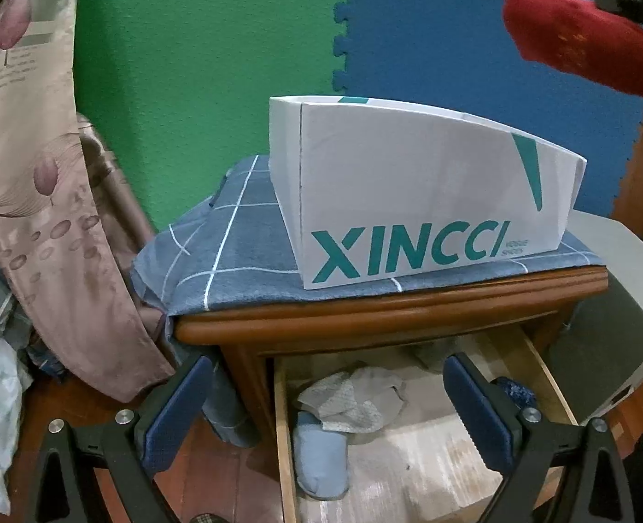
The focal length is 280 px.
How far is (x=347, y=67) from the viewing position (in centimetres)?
45.1

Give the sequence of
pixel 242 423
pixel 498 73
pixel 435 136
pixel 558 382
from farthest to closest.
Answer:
1. pixel 498 73
2. pixel 558 382
3. pixel 242 423
4. pixel 435 136

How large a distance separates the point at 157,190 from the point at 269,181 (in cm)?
36.5

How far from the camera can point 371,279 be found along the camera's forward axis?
0.626 ft

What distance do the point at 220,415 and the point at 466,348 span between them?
0.374 m

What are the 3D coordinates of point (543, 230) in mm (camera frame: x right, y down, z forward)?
(213, -32, 210)

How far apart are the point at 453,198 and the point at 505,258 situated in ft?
0.331

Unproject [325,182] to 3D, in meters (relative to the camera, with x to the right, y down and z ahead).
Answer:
(0.002, -0.041, 0.146)

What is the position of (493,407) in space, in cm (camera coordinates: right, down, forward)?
(5.3, 4.4, 6.7)

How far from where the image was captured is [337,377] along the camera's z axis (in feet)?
1.044

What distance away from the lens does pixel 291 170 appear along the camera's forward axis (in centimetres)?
16.8

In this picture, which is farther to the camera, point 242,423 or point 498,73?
point 498,73

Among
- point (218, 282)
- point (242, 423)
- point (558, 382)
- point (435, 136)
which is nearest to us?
point (435, 136)

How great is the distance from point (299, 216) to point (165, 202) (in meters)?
0.551

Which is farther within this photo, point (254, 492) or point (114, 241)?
point (114, 241)

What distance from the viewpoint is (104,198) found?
51.1 centimetres

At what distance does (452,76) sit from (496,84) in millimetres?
112

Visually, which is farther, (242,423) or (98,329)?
(98,329)

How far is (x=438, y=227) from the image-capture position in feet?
0.587

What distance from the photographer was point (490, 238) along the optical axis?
197 millimetres

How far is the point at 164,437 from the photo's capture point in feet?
0.213

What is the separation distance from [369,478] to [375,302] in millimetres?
230

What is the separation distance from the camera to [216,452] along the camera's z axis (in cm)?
47.2
